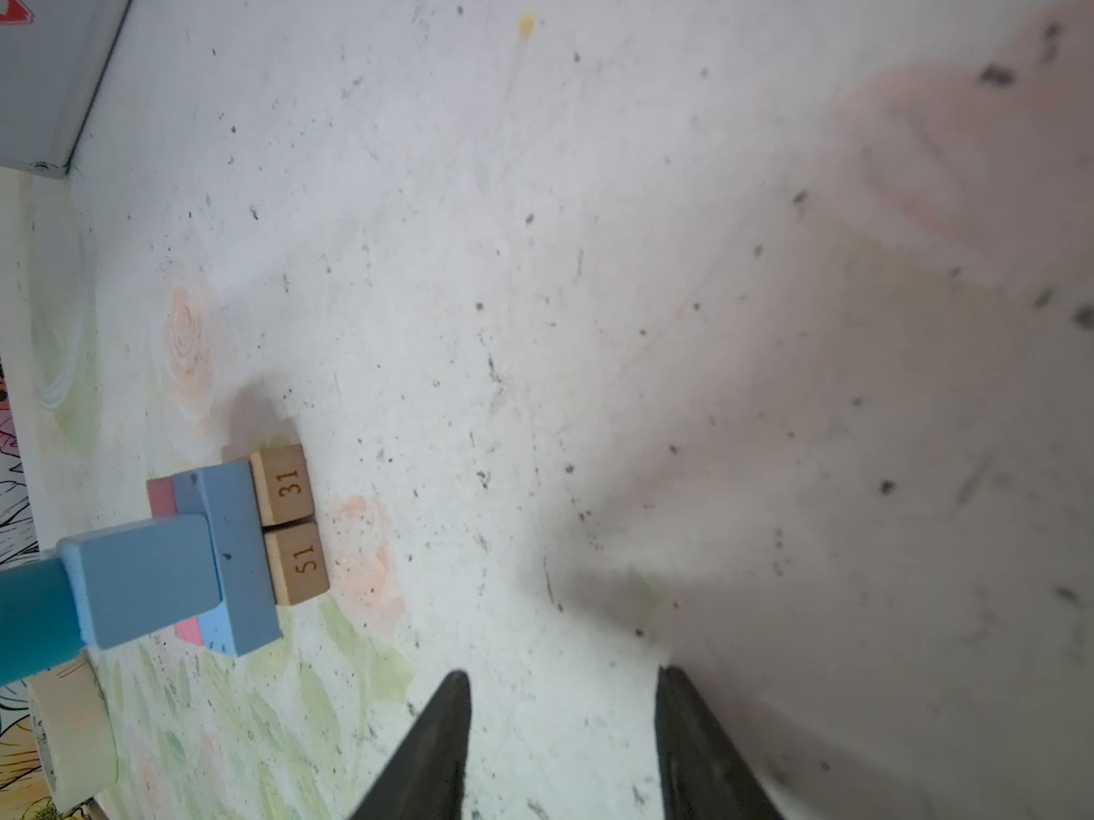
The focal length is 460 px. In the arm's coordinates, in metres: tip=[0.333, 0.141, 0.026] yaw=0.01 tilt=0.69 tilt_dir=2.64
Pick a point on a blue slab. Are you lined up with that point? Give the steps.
Blue slab: pixel (214, 490)
Going straight down, the gripper lands at: (595, 659)
Gap right in the image ~ -0.128 m
Gap up in the image ~ 0.024 m
Image right, in the arm's axes = (cos(yaw), sin(yaw)) = (cos(0.01), sin(0.01)) = (1.000, 0.010)
Image up, in the arm's axes = (-sin(yaw), cos(yaw)) = (-0.010, 1.000)
Move = gap right * image right + gap up * image up = -0.128 * (1.000, 0.010) + 0.024 * (-0.010, 1.000) = (-0.128, 0.023) m
Target = tip + move = (0.333, 0.141) + (-0.128, 0.023) = (0.205, 0.164) m
Distance to move = sqrt((-0.128)**2 + 0.023**2) = 0.130 m
Lined up (within 0.02 m)? 0.130 >= 0.02, so no
